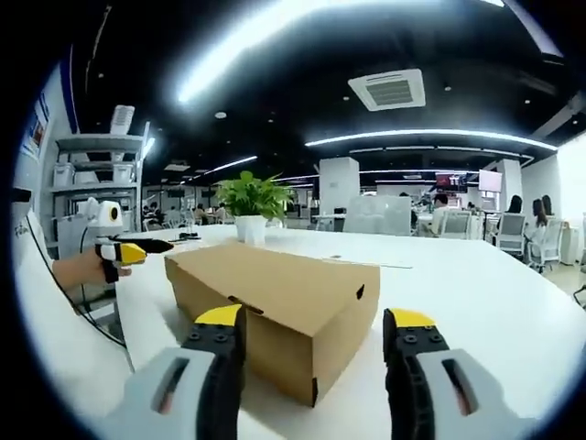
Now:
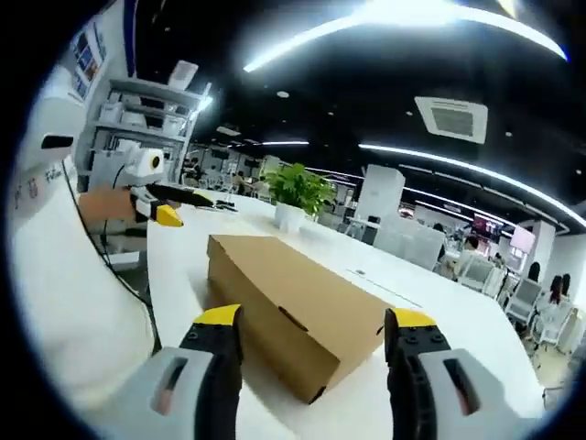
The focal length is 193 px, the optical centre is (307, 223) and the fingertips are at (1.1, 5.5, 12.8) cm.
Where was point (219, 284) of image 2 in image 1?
[187, 306]
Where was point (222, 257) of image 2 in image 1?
[181, 275]
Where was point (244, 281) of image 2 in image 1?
[207, 294]
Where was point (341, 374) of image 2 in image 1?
[336, 357]
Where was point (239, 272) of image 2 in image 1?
[201, 284]
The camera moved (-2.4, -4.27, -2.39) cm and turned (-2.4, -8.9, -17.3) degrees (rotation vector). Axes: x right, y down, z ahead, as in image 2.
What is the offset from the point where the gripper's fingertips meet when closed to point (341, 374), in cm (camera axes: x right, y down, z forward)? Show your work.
Match in image 1: (336, 357)
Lens distortion: too large to triangulate
Estimated depth ≈ 14.5 cm
Right of the camera ≈ 3.3 cm
Down from the camera ≈ 14.9 cm
From the fingertips = (right, down, depth) − fingertips = (3.3, 14.9, 14.5) − (1.1, 5.5, 12.8) = (2.2, 9.4, 1.7) cm
Between the fingers? no
